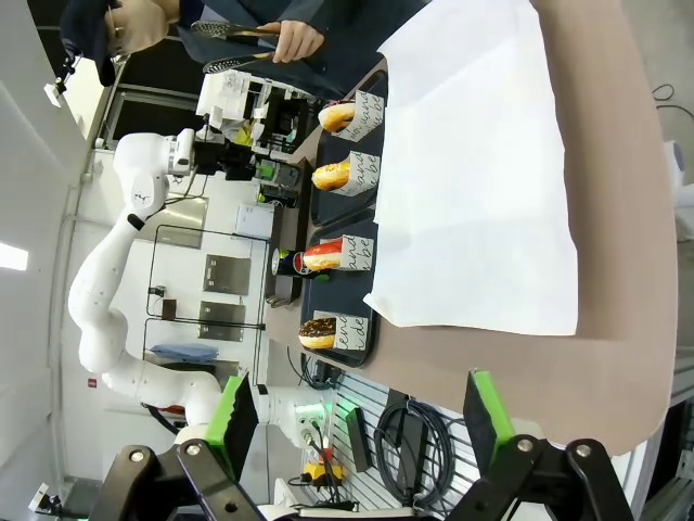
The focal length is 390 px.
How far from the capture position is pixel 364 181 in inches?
25.36

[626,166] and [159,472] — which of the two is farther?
[626,166]

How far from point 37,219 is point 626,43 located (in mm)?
3471

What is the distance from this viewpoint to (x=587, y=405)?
265mm

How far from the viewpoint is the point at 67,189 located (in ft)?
9.345

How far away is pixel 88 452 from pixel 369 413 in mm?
3604

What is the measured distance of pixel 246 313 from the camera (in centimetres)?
360.2

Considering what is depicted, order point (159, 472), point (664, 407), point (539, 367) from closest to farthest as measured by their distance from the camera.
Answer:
point (159, 472)
point (664, 407)
point (539, 367)

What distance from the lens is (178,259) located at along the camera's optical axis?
3.408 m

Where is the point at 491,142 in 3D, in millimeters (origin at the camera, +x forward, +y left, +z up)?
(374, -149, 130)

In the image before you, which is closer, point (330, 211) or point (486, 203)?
point (486, 203)

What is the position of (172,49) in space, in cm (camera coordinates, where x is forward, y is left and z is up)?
(341.9, 185.0, 231.4)

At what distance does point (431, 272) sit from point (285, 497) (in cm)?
103.3

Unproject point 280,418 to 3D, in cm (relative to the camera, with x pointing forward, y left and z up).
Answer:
(104.7, 19.1, -42.5)

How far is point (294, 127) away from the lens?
2479 millimetres

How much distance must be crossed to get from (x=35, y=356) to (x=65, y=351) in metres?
0.464

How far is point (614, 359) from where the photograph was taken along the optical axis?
0.250 metres

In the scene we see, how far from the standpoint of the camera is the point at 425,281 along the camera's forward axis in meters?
0.447

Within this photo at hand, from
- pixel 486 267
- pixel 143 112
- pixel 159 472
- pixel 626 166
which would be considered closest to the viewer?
pixel 159 472

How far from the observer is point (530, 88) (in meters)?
0.322

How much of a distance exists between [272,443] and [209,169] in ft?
9.106

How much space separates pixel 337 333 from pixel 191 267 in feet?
10.449
